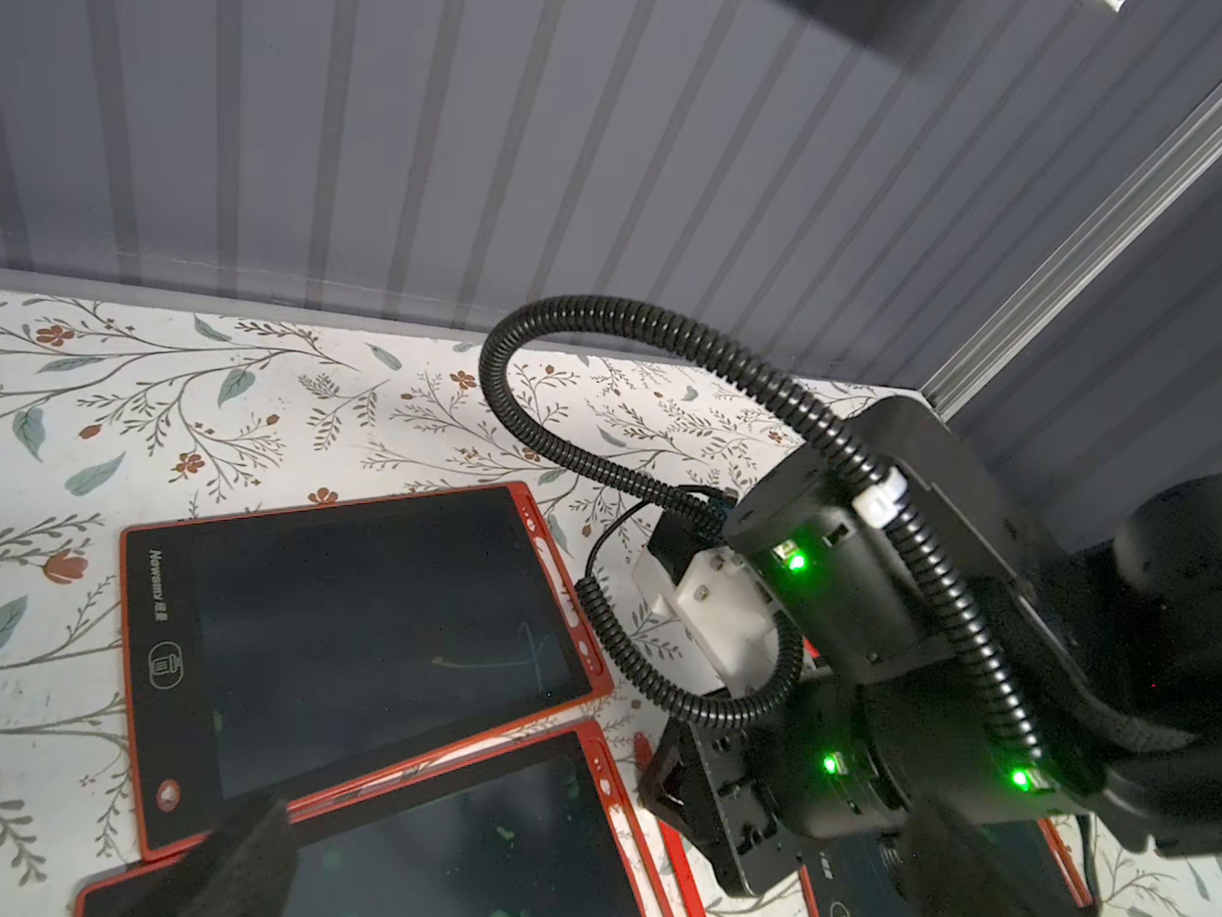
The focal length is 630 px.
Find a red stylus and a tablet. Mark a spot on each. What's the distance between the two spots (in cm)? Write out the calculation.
Red stylus: at (683, 874), depth ≈ 30.9 cm
Tablet: at (342, 637), depth ≈ 31.4 cm
Difference in the image plane ≈ 20.1 cm
Depth difference = 31.4 - 30.9 = 0.5 cm
Total distance = √(difference in the image plane² + depth difference²) = √(20.1² + 0.5²) = 20.1 cm
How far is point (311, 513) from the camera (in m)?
0.350
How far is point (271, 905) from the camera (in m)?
0.090
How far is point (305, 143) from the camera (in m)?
0.394
